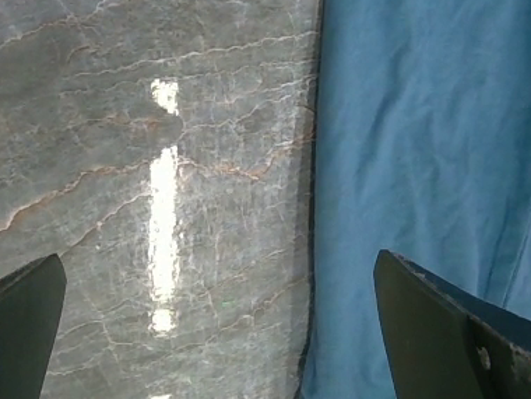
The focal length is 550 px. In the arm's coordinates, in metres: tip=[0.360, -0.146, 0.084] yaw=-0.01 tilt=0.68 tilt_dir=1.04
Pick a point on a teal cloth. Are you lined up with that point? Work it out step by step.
Teal cloth: at (489, 86)
Going straight down, the gripper lands at: (147, 195)
Gap right in the picture ~ 0.166 m
Gap up in the picture ~ 0.036 m
Picture right, in the arm's axes = (cos(yaw), sin(yaw)) = (cos(-0.01), sin(-0.01)) = (1.000, -0.010)
Picture up, in the arm's axes = (-sin(yaw), cos(yaw)) = (0.010, 1.000)
Move = gap right * picture right + gap up * picture up = 0.166 * (1.000, -0.010) + 0.036 * (0.010, 1.000) = (0.166, 0.034) m
New position = tip + move = (0.360, -0.146) + (0.166, 0.034) = (0.526, -0.112) m
Distance to move = sqrt(0.166**2 + 0.034**2) = 0.169 m
Lined up (within 0.02 m)? 0.169 >= 0.02, so no
